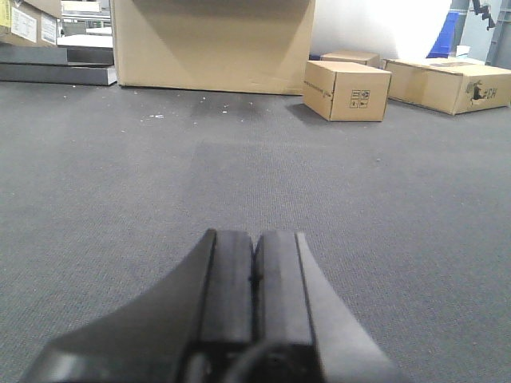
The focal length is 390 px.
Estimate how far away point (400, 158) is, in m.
0.58
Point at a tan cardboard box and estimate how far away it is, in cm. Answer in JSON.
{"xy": [231, 45], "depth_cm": 88.5}
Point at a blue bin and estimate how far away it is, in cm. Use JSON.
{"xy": [441, 49], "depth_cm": 149.4}
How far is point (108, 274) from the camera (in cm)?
30.6
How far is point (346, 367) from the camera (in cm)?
6.5
